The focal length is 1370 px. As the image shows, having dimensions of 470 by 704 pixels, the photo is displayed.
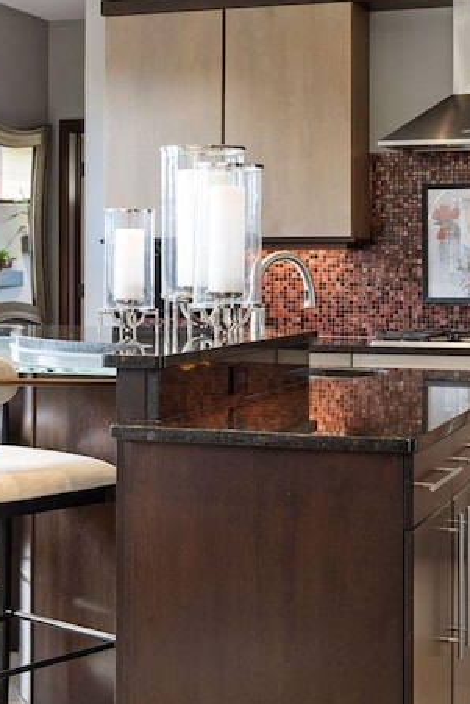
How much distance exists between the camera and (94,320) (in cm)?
730

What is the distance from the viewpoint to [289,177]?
6351 mm

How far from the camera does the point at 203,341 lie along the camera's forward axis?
3.52m

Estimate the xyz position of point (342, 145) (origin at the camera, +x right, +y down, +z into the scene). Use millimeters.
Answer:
(496, -948, 6252)

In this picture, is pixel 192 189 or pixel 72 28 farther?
pixel 72 28

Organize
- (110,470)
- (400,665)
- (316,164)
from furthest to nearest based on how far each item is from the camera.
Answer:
(316,164), (110,470), (400,665)

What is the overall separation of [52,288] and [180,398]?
5514mm

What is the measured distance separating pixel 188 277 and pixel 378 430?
2.81 feet

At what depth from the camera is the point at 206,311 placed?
3.66m

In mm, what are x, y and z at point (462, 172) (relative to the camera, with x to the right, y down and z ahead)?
(1089, -857, 6501)

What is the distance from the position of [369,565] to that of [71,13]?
19.9ft

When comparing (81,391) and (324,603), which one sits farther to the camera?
(81,391)

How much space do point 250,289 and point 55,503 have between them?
78cm

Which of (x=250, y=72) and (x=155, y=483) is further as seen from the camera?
(x=250, y=72)

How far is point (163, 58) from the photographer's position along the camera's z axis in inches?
258

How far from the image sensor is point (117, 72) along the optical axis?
6632mm

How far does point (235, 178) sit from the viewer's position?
360cm

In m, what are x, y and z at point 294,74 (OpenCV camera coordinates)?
(0.28, -1.30, 6.32)

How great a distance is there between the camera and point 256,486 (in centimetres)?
295

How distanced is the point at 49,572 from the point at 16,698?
0.52 m

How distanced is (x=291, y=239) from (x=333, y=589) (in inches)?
144

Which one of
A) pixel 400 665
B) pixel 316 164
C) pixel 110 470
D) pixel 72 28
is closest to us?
pixel 400 665

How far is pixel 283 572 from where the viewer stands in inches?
116
